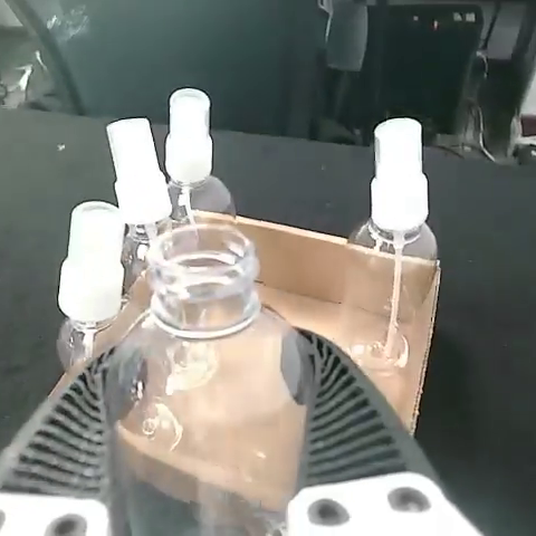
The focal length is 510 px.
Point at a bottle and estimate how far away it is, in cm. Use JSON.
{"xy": [207, 384], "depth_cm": 10.1}
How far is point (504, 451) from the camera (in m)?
0.255
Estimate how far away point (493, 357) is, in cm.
29.0
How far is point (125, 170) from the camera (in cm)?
23.0
